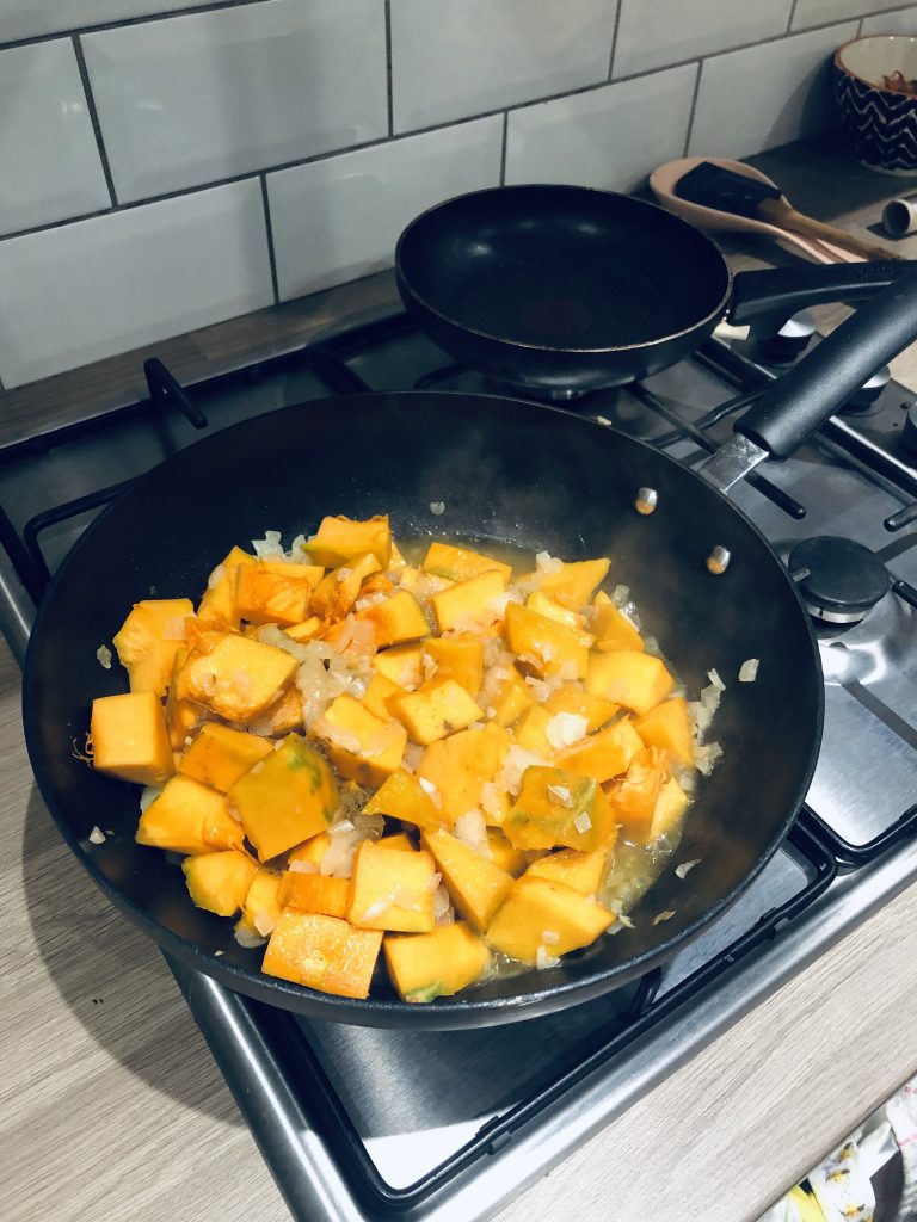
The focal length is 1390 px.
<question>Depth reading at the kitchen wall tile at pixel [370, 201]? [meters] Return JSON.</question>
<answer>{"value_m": 0.761}</answer>
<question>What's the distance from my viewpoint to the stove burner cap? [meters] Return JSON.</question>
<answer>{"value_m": 0.616}</answer>
